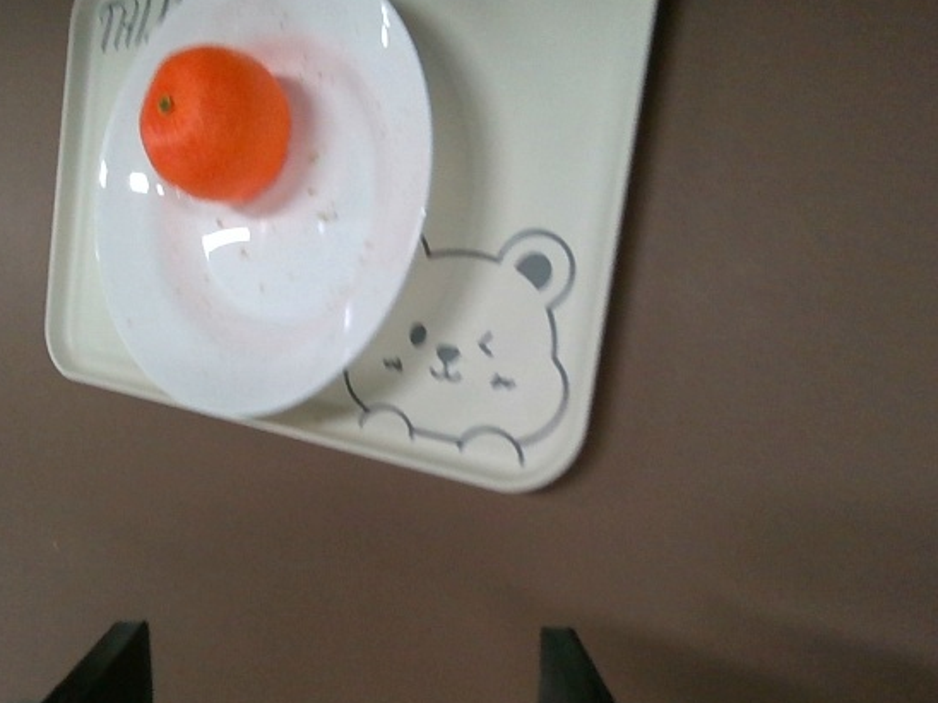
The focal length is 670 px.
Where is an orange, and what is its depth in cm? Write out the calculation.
Location: (213, 115)
Endpoints: (202, 198), (227, 47)
Size in pixels = sqrt((227 - 202)^2 + (198 - 47)^2) = 153 px
Physical size: about 7.1 cm
Distance = focal length * physical size / size in pixels = 670 * 7.1 / 153 = 31.1 cm
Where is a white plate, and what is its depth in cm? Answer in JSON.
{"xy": [243, 305], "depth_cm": 37.4}
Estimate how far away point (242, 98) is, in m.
0.311
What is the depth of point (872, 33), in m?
0.225
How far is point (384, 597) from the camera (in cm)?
33.3
